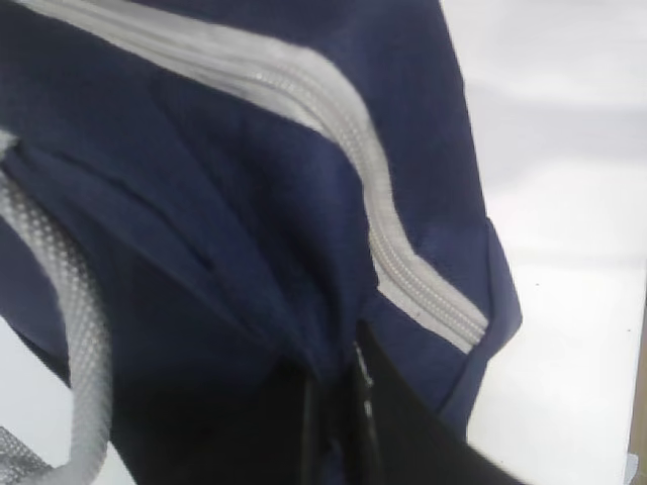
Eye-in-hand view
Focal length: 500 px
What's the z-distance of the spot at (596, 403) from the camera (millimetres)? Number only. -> 264
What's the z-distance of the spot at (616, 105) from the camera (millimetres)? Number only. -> 368
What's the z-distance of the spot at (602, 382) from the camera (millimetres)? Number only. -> 269
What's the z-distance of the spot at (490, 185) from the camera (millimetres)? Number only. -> 355
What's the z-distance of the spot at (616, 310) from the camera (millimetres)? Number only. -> 288
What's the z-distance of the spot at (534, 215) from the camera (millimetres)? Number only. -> 334
